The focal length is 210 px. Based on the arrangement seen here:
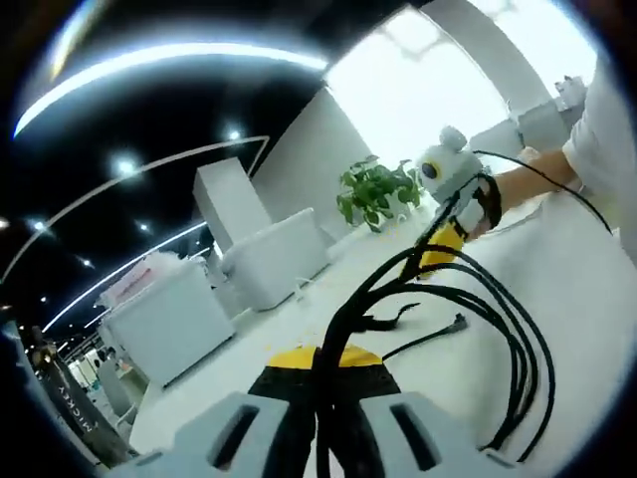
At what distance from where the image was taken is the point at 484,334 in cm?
13.7

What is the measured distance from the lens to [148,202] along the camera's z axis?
2.652 meters

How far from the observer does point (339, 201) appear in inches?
39.82

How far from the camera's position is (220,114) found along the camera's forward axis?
2.155 metres

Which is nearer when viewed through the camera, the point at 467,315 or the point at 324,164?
the point at 467,315

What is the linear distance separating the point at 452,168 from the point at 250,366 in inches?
18.14

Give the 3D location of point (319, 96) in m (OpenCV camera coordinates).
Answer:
(-0.090, -2.206, 2.610)

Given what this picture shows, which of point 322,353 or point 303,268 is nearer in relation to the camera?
point 322,353

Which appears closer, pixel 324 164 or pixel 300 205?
pixel 324 164

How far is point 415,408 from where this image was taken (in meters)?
0.045

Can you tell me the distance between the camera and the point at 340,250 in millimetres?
1087

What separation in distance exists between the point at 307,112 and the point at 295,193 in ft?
4.977

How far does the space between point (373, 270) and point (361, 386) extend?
44.9 centimetres

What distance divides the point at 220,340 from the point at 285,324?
27.0 cm

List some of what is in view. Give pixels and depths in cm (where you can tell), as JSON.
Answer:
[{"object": "plug", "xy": [460, 320], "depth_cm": 17.6}, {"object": "potted plant", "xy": [376, 194], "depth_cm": 85.1}, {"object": "white desk", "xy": [586, 299]}, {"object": "black cable", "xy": [468, 299]}, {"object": "black strap", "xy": [383, 325], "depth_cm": 26.0}]

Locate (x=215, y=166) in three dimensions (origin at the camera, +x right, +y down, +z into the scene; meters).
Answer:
(-1.738, -1.190, 2.823)

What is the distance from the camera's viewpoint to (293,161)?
11.571 ft

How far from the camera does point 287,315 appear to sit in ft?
1.777
